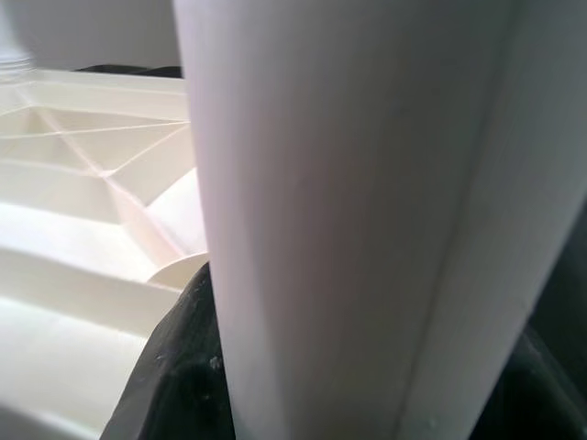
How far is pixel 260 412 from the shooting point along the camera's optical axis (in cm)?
6.1

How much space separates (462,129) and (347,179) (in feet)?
0.047

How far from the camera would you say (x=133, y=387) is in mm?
57

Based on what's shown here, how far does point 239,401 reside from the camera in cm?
6.2

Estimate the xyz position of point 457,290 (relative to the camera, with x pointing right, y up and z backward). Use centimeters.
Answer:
(2.3, -1.0, -5.3)

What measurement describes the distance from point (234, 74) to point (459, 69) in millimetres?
26

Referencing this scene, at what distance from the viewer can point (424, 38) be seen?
0.039 metres

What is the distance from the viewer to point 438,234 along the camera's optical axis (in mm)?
48

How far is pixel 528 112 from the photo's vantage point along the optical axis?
0.142 feet

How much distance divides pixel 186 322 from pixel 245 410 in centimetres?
1.8

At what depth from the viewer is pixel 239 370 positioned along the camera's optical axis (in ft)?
0.199

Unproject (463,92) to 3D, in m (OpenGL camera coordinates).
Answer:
(0.019, 0.014, -0.041)

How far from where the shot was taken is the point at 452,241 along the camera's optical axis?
0.160 feet

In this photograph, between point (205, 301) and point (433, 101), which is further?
point (205, 301)

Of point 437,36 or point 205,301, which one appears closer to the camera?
point 437,36

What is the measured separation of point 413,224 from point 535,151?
17 mm

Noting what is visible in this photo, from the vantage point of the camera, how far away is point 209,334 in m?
0.061

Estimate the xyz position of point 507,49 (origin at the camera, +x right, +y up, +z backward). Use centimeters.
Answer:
(2.3, 1.8, -4.0)

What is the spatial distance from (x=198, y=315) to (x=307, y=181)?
32 millimetres
